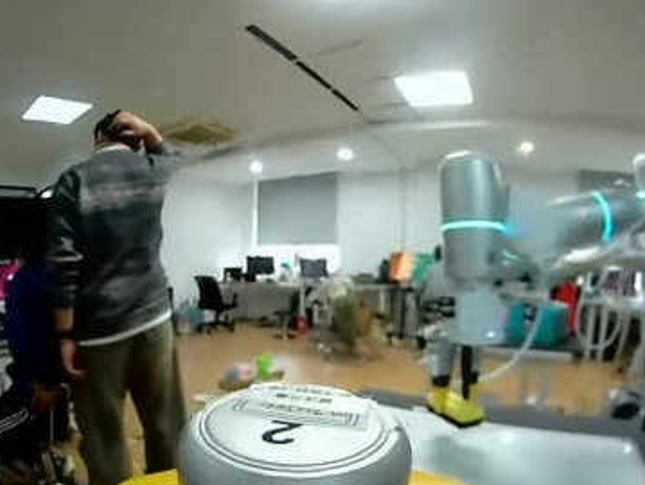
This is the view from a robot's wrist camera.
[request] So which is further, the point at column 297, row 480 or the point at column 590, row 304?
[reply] the point at column 590, row 304
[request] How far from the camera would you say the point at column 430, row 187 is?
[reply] 16.6 ft
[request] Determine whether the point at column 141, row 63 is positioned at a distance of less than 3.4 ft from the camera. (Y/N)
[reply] N
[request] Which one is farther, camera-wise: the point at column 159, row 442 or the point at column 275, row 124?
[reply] the point at column 275, row 124
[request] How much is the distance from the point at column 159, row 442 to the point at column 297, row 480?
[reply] 4.9 ft
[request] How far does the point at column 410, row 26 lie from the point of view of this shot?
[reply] 7.3 ft
